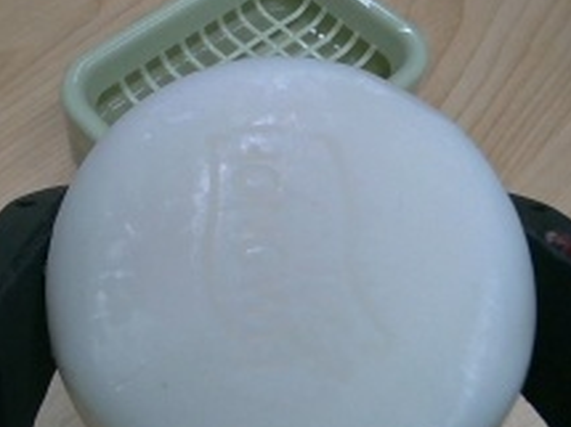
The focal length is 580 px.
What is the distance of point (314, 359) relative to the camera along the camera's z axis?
0.068m

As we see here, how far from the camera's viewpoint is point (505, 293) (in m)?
0.075

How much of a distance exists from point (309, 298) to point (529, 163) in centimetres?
19.6

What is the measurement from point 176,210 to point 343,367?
0.090 feet

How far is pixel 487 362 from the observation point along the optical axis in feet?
0.234

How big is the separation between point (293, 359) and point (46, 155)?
0.171 metres

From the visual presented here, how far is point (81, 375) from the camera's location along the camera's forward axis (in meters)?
0.068

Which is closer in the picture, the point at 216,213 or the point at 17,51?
the point at 216,213

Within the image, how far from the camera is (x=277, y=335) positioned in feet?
0.224

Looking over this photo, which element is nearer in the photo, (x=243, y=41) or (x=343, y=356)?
(x=343, y=356)

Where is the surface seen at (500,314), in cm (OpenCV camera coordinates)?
(2.6, 1.2, 7.3)

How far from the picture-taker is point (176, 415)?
0.214 ft

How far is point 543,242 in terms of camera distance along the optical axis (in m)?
0.083

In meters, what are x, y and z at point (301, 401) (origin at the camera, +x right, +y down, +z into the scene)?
(0.002, 0.021, 0.066)

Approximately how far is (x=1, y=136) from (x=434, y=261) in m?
0.188

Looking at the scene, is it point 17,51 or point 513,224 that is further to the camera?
point 17,51

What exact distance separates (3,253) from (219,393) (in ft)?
0.109

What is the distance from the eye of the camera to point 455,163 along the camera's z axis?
8.0 centimetres

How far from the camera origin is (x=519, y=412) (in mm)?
193

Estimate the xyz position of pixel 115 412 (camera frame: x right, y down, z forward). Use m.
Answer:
(-0.020, 0.023, 0.066)
